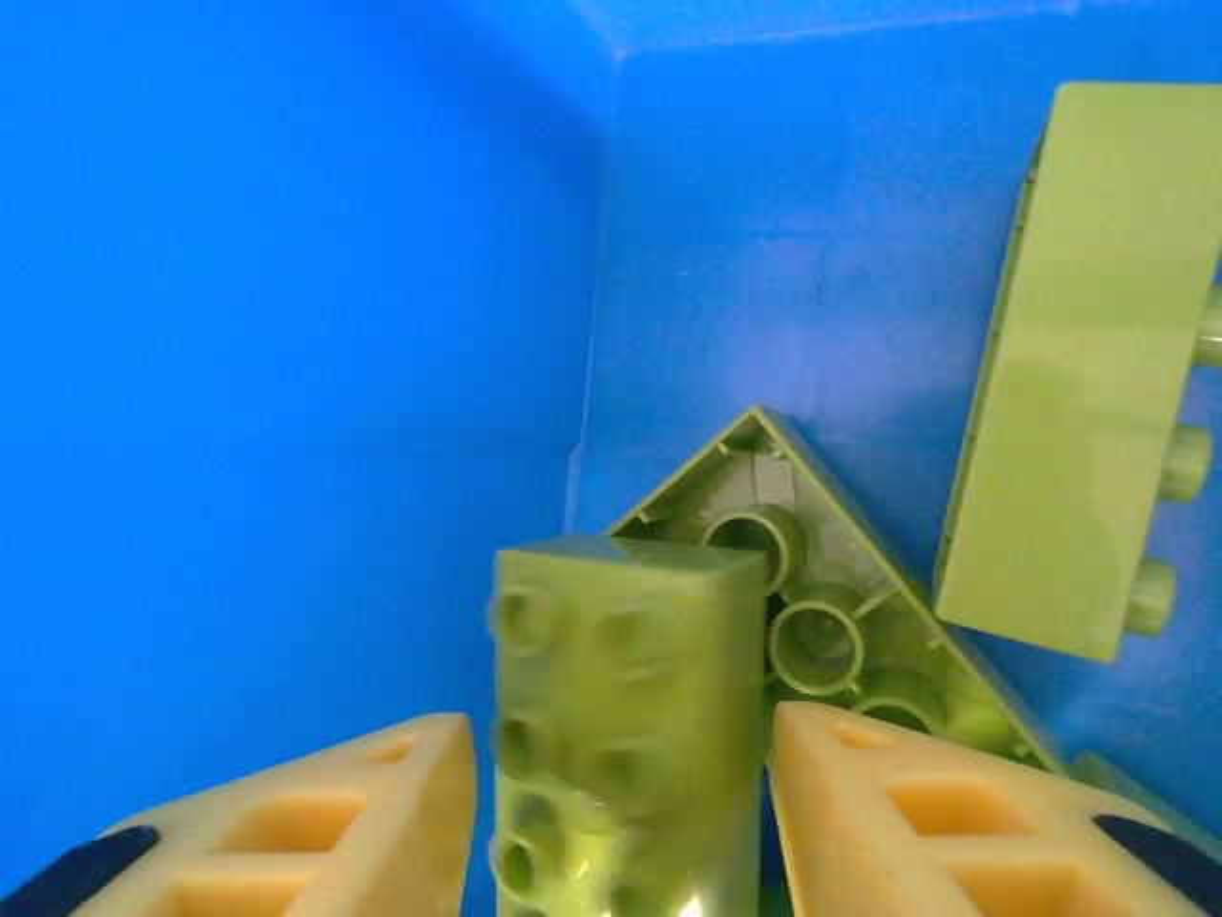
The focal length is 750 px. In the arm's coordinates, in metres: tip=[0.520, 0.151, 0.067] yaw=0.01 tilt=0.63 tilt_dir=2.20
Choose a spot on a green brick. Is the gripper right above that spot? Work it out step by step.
Green brick: at (621, 726)
Where the gripper would land: (622, 741)
Offset right in the image ≈ 0.004 m
Offset up in the image ≈ 0.005 m
Image right, in the arm's axes = (cos(yaw), sin(yaw)) = (cos(0.01), sin(0.01)) = (1.000, 0.010)
Image up, in the arm's axes = (-sin(yaw), cos(yaw)) = (-0.010, 1.000)
Move = offset right · image right + offset up · image up = 0.004 · (1.000, 0.010) + 0.005 · (-0.010, 1.000) = (0.004, 0.005) m
New position = tip + move = (0.520, 0.151) + (0.004, 0.005) = (0.524, 0.156) m
Length of the move = √(0.004² + 0.005²) = 0.006 m
Lined up (within 0.02 m)? 0.006 < 0.02, so yes
